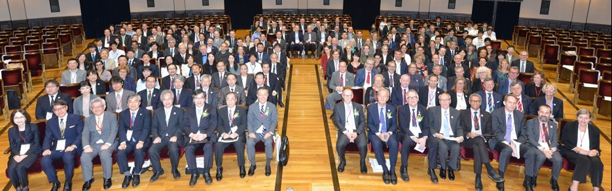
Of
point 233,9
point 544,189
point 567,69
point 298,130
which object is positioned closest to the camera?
point 544,189

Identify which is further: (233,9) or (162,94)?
(233,9)

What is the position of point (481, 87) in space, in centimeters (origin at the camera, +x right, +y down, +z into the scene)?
(286, -12, 668)

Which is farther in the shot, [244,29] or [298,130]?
[244,29]

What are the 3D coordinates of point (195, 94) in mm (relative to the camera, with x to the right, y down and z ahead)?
(-1417, -13, 5250)

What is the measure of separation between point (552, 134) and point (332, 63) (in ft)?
14.3

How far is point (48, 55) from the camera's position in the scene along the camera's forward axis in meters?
10.7

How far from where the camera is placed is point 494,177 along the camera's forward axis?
4.96m

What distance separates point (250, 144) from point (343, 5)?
56.4 ft

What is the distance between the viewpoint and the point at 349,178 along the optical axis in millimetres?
5172

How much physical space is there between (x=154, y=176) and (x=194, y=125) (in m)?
0.79

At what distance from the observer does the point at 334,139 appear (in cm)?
636

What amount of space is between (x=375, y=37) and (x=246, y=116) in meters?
6.44

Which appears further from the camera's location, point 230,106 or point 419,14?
point 419,14

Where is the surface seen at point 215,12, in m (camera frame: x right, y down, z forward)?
(-4.84, -4.47, 21.94)

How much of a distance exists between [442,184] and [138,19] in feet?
56.9

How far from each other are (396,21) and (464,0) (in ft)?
17.7

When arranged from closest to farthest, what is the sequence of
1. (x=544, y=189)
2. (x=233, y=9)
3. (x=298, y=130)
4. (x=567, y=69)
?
(x=544, y=189), (x=298, y=130), (x=567, y=69), (x=233, y=9)

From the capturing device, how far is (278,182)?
5.07m

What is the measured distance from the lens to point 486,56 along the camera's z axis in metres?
8.91

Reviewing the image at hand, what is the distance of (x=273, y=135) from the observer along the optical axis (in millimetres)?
5359

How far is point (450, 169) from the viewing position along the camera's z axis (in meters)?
5.16

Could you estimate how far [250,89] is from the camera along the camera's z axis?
682cm
